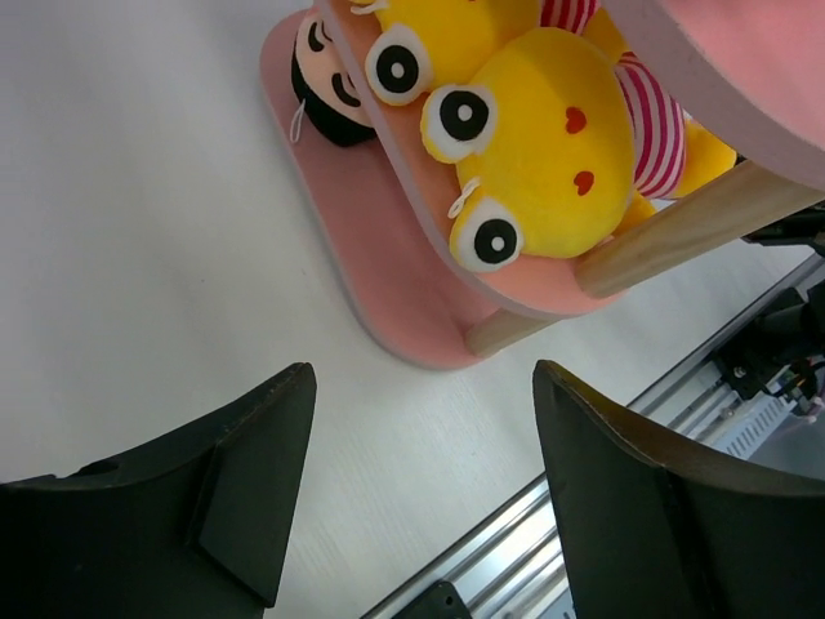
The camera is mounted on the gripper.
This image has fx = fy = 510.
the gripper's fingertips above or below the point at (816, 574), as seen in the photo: above
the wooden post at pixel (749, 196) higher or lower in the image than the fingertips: higher
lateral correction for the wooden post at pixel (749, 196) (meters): 0.14 right
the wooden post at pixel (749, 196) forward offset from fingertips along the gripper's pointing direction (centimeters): 9
